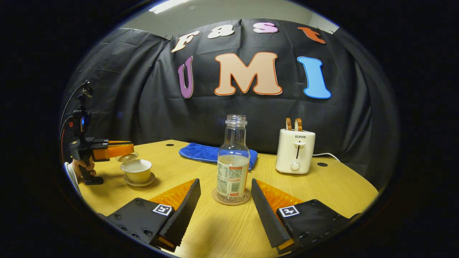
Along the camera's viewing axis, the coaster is 19 centimetres out.
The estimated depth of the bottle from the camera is 18 centimetres.
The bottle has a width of 5 centimetres.
